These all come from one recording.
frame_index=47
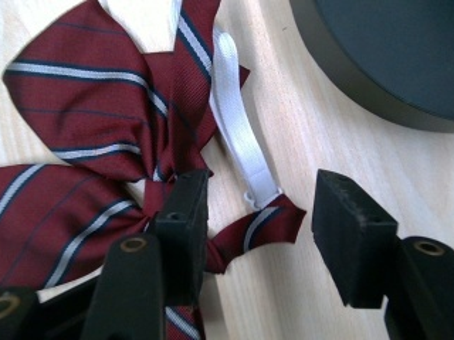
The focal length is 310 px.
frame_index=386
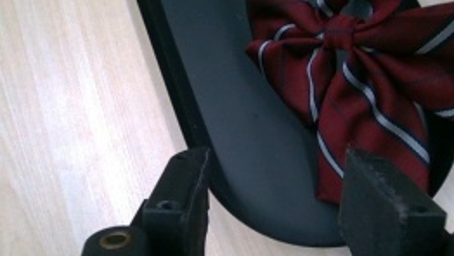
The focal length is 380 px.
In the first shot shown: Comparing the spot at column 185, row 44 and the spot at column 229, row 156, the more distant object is the spot at column 229, row 156.
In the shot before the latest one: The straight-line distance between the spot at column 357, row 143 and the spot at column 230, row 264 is 0.081 m.
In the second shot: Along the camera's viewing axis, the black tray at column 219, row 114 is 0.246 m out.
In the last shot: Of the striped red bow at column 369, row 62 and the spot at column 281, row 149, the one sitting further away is the spot at column 281, row 149.
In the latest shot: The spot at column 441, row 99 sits 0.165 m from the camera.
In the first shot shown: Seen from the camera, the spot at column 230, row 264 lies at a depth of 0.147 m.
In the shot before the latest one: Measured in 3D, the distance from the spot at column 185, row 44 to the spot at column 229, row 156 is 0.054 m.
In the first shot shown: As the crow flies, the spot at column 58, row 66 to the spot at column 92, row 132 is 0.033 m.
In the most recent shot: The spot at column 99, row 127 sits 0.256 m from the camera.
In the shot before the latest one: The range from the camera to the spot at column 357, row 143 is 0.140 m.
